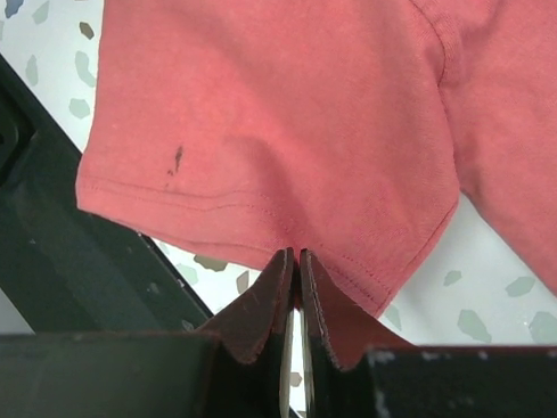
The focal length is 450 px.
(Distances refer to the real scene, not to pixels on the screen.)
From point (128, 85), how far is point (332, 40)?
99 millimetres

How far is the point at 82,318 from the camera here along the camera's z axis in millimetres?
264

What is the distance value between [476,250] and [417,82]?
0.233 ft

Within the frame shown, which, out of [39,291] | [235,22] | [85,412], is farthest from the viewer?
[39,291]

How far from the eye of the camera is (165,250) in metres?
0.238

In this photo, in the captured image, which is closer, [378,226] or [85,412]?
[85,412]

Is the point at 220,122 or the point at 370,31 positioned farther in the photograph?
the point at 220,122

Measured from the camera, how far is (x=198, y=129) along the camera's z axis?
0.202 m

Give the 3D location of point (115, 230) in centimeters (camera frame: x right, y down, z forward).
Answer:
(-8.7, 1.2, 24.5)

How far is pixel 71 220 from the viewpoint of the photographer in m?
0.255

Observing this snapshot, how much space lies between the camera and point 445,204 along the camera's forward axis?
16.8 centimetres

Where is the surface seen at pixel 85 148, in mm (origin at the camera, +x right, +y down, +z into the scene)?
(-95, -30, 224)

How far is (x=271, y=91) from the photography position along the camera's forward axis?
7.47 inches

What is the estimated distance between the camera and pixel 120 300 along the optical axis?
0.252m

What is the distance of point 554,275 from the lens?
0.168m

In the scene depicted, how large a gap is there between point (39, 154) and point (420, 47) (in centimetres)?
21.1

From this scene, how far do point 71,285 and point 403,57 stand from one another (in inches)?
8.56

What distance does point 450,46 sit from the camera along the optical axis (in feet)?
0.525

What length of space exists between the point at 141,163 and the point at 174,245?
0.042m

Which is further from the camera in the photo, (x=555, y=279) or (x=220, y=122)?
(x=220, y=122)

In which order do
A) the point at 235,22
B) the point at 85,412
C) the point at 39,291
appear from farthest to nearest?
the point at 39,291 → the point at 235,22 → the point at 85,412

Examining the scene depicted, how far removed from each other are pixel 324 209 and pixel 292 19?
79 millimetres

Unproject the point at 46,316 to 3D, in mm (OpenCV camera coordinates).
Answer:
(-140, 65, 275)
